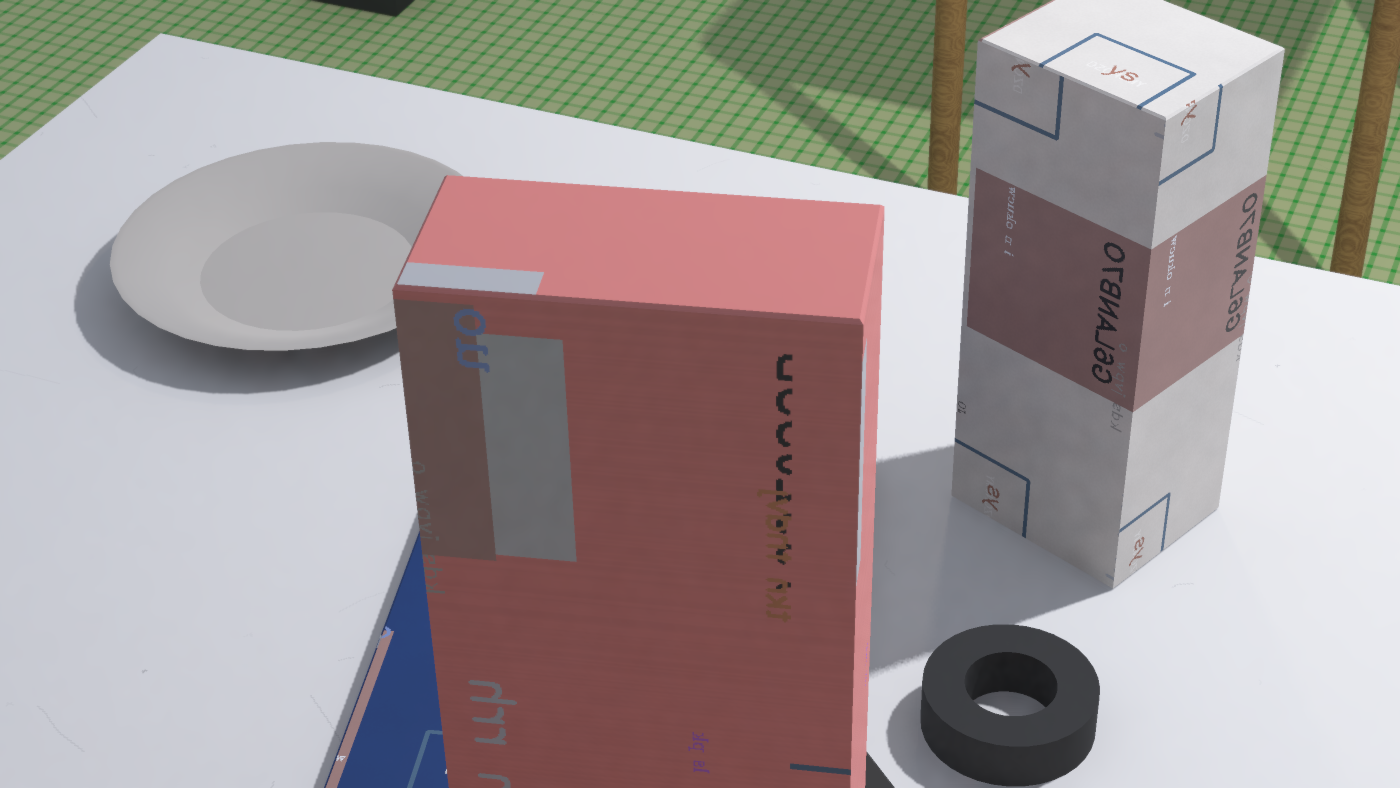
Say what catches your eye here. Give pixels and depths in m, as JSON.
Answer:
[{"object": "box", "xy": [1108, 272], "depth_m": 0.820}]

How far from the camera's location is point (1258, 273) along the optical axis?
3.475 feet

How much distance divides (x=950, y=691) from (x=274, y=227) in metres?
0.432

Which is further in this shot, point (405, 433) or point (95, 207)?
point (95, 207)

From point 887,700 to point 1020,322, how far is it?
5.68 inches

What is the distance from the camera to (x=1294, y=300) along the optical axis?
104.2cm

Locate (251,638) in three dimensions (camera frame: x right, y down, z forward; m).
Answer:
(-0.165, 0.090, 0.878)

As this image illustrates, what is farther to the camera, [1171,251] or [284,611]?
[284,611]

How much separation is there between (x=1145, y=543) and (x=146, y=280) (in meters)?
0.448

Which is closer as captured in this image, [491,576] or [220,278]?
[491,576]

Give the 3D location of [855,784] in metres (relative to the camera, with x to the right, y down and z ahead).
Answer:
(0.034, 0.085, 0.519)

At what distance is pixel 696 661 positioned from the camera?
487 mm

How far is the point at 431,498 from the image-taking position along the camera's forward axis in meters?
0.472

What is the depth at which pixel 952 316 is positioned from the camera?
3.401ft

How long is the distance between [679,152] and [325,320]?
0.210 metres

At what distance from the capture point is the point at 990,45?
2.671ft

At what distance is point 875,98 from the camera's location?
245.3cm

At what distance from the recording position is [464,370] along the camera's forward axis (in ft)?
1.481
